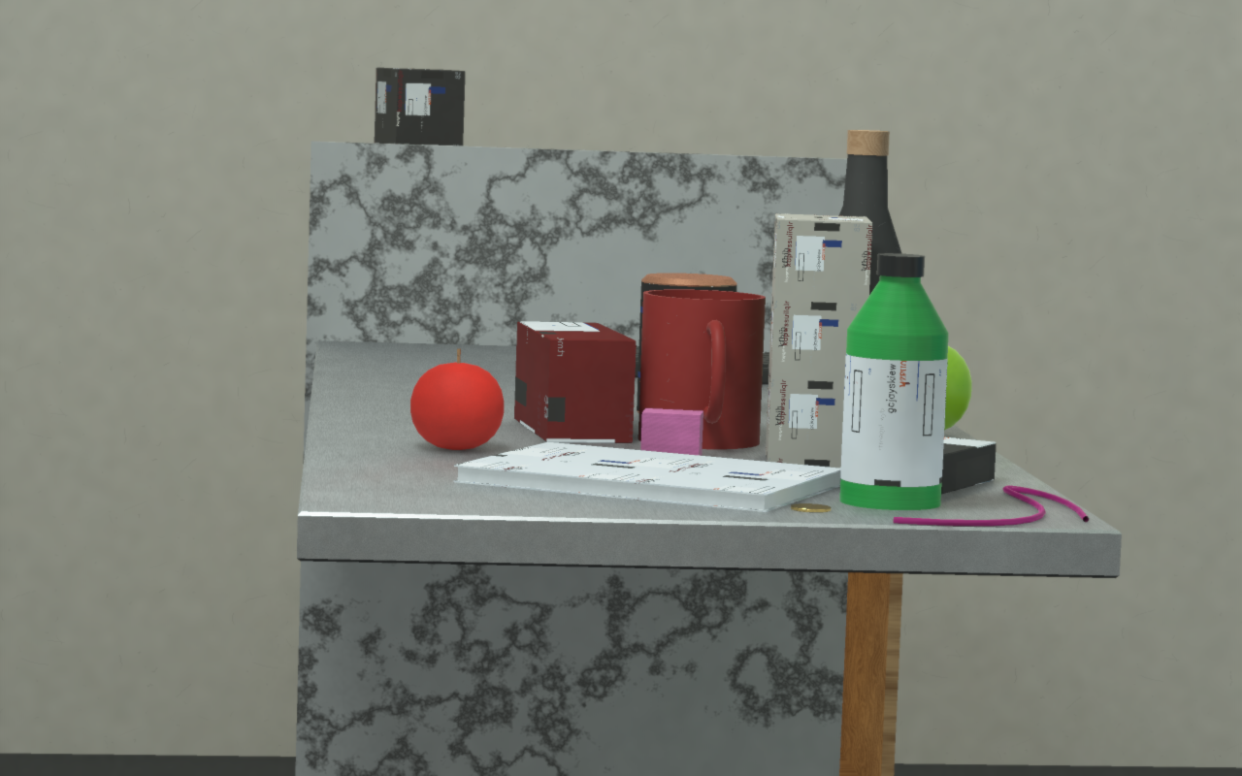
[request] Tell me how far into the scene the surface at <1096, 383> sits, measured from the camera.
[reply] 16.0 feet
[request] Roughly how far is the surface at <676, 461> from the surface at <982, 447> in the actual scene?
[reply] 0.7 feet
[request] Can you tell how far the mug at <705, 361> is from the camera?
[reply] 7.4 feet
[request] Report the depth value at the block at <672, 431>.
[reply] 7.1 feet
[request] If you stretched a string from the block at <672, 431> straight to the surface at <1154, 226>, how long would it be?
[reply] 9.2 feet
